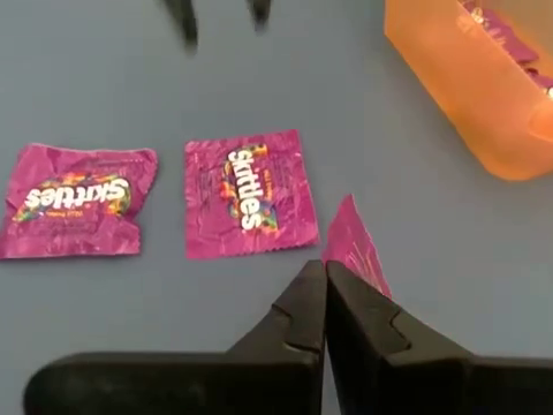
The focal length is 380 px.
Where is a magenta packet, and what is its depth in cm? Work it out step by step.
Position in the image: (76, 190)
Endpoints: (6, 202), (141, 208)
Apparent span = √((141 − 6)² + (208 − 202)²) = 135 px
Real span ≈ 7.6 cm
Distance = focal length × real span / apparent span = 380 × 7.6 / 135 = 21.4 cm
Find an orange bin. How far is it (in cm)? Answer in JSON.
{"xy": [529, 136], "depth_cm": 19.0}
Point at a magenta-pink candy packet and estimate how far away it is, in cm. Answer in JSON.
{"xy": [361, 257], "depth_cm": 20.0}
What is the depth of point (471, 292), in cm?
19.4
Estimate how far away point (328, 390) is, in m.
0.17
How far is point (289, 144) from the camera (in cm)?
23.7
